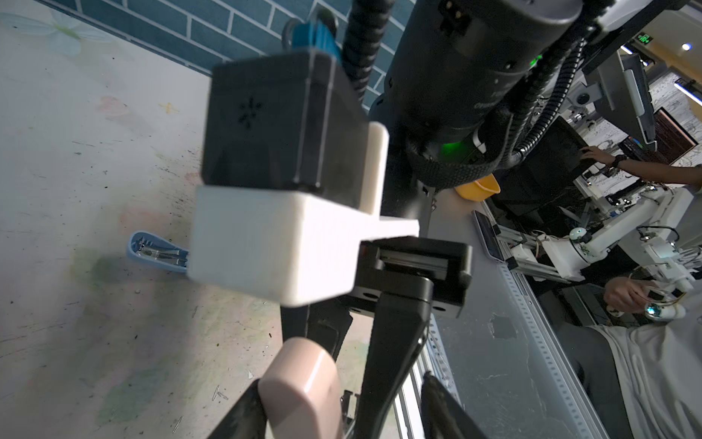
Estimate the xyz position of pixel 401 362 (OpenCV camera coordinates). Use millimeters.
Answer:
(20, 53, 97)

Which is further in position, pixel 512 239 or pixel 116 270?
pixel 512 239

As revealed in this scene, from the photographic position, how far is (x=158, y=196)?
301 mm

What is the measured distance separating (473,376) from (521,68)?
0.465 metres

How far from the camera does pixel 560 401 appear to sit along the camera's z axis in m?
0.516

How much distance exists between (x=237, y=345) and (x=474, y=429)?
0.261 metres

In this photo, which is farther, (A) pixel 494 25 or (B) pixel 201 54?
(B) pixel 201 54

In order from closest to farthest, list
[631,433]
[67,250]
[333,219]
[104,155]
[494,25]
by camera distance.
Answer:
[333,219] → [494,25] → [67,250] → [104,155] → [631,433]

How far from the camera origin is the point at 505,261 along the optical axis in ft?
2.327

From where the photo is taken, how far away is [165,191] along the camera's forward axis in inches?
12.14

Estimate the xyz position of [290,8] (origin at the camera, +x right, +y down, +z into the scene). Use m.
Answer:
(-0.107, -0.342, 0.470)

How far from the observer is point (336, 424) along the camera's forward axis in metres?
0.081

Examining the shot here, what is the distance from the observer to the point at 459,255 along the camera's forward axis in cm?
10.5

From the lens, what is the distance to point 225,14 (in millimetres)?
459

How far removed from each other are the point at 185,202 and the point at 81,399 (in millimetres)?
201

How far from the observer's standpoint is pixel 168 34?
462 mm

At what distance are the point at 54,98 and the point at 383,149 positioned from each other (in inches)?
17.41

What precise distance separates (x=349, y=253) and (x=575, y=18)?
0.349 feet

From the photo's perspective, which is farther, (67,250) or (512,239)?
(512,239)

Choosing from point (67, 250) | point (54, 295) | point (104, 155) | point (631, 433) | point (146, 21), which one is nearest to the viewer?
point (54, 295)

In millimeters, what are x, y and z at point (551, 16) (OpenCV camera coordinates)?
(63, -59, 88)

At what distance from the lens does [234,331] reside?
265mm

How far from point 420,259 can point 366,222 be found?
53mm
